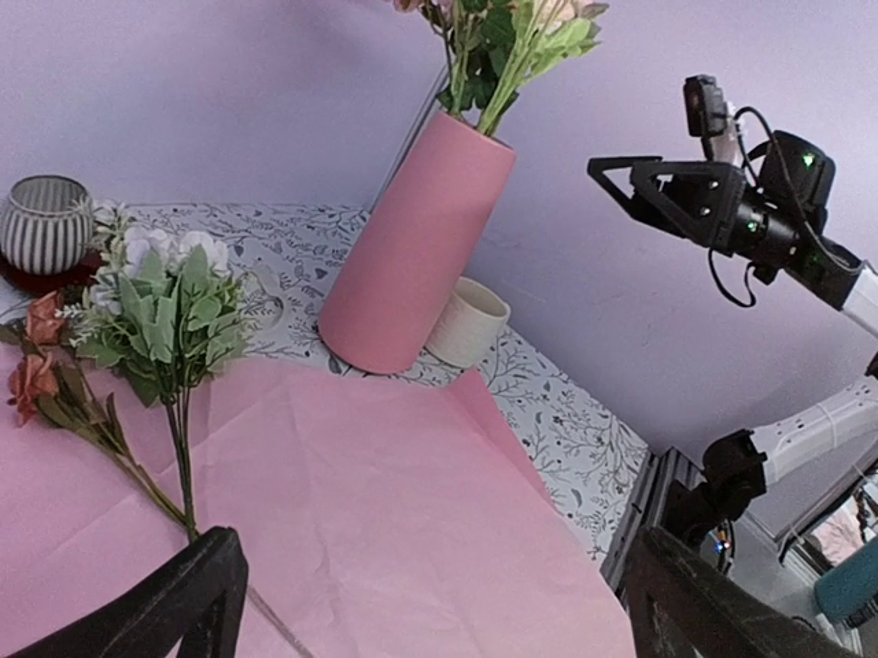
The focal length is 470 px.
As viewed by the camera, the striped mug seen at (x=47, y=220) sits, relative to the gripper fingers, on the left.
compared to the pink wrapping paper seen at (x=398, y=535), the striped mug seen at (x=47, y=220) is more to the left in this shot.
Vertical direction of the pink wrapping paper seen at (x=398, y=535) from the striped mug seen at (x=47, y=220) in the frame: down
